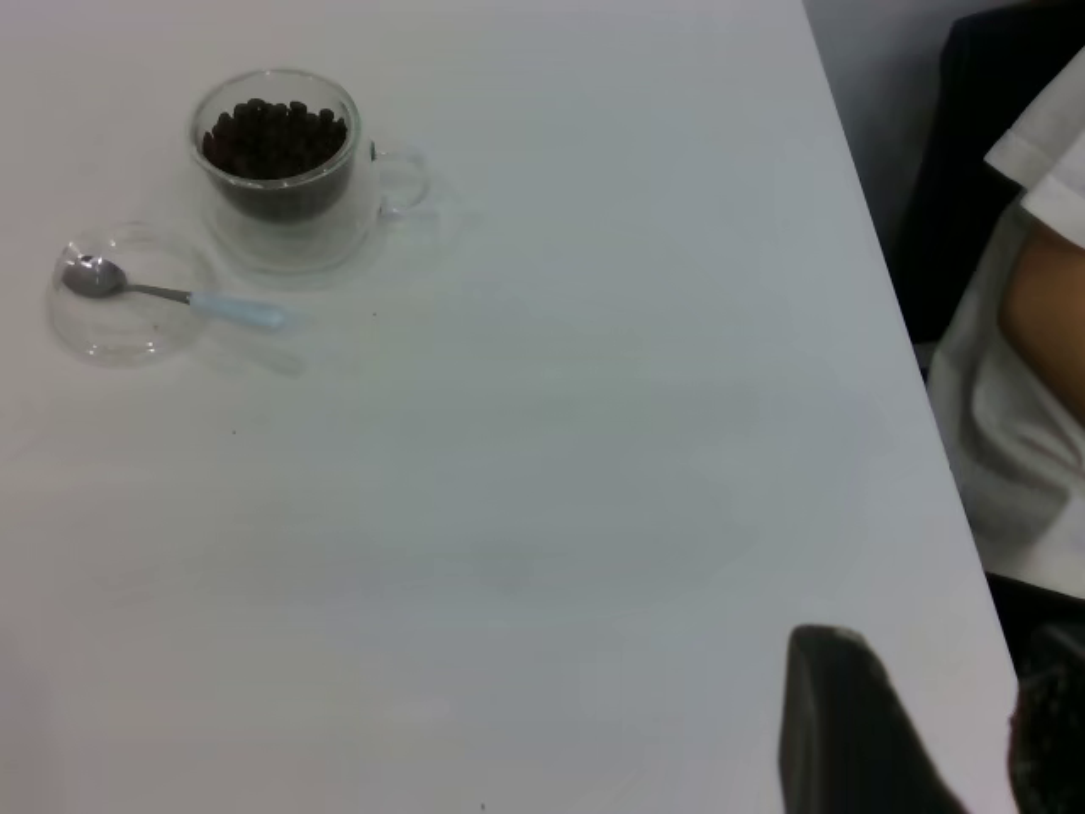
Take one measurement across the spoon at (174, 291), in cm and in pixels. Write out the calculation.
Actual size ≈ 12.0 cm
Opposite edges: (64, 272), (284, 311)
Size in the image = sqrt((284 - 64)^2 + (311 - 272)^2) = 223 px
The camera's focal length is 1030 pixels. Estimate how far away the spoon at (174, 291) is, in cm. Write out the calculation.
Depth = focal length * actual size / size in the image = 1030 * 12.0 / 223 = 55.4 cm
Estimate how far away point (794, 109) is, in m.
0.68
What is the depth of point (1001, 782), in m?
0.46
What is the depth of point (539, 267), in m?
0.60
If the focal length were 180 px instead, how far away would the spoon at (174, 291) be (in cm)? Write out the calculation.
Depth = focal length * actual size / size in the image = 180 * 12.0 / 223 = 9.7 cm
